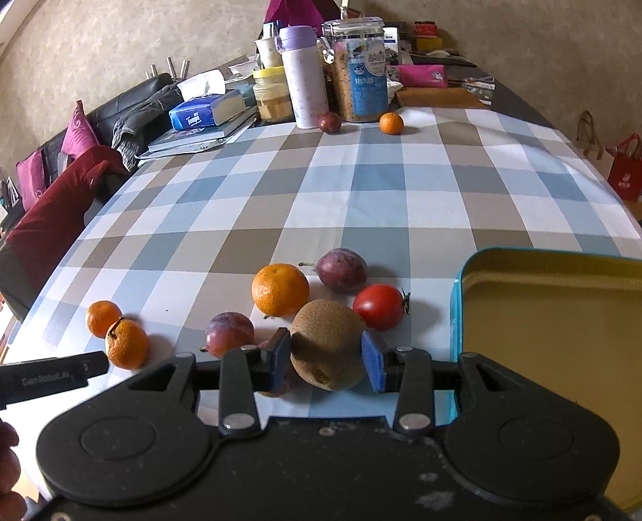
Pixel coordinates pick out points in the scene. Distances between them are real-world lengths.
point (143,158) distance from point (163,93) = 46.6 cm
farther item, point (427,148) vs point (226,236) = Point (427,148)
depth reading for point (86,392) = 19.9 cm
